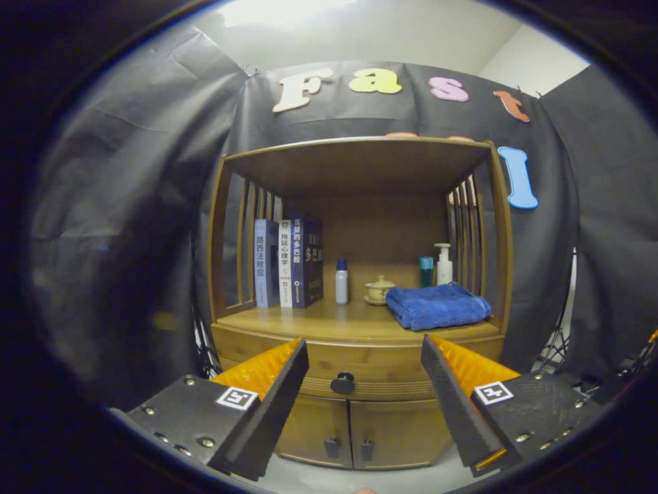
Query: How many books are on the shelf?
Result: There are three books on the shelf.
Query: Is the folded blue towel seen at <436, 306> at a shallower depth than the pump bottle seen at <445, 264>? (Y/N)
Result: Y
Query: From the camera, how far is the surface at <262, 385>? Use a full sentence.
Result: The distance between the lens and the surface at <262, 385> is 2.9 inches.
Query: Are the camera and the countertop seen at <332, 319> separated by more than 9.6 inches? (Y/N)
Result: Y
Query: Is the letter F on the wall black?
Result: No, the letter F is a pale cream color, not black.
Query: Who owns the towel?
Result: The photo can't show who owns the towel.
